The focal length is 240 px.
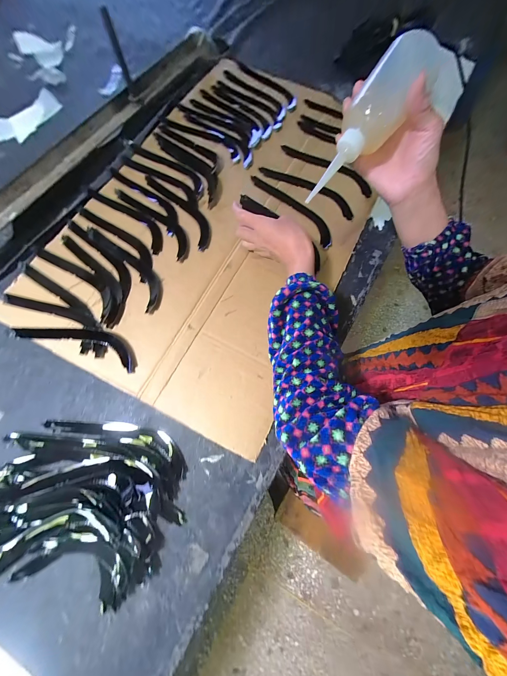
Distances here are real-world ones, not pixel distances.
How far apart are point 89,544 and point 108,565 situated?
0.04 metres

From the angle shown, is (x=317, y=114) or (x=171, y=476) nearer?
(x=171, y=476)

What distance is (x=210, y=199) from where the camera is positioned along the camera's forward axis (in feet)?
1.53

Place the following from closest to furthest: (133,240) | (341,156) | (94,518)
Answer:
(341,156) < (94,518) < (133,240)

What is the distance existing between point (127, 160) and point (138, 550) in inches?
26.33

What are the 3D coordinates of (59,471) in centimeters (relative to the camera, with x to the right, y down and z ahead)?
(-25.9, 17.7, 31.3)

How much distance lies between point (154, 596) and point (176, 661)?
72 mm

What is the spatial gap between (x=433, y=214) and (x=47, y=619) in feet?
2.29

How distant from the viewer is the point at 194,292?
1.285ft

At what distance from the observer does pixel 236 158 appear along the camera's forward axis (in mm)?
479

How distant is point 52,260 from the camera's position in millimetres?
411

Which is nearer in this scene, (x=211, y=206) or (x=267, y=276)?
(x=267, y=276)

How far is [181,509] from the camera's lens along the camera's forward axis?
313mm

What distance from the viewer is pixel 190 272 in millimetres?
401

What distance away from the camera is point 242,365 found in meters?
0.36

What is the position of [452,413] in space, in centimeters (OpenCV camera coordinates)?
(15.1, 5.7, 17.8)

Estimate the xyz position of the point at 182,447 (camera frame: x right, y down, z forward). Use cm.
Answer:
(-10.0, 15.6, 33.3)

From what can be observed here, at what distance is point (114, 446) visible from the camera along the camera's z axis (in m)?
0.32

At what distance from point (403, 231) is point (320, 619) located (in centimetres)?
138.0

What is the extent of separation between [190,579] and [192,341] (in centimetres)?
30.9

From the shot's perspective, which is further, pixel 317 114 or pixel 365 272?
pixel 317 114

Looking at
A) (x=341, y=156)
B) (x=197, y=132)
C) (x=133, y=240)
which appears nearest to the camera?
(x=341, y=156)

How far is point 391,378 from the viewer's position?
29.9 cm
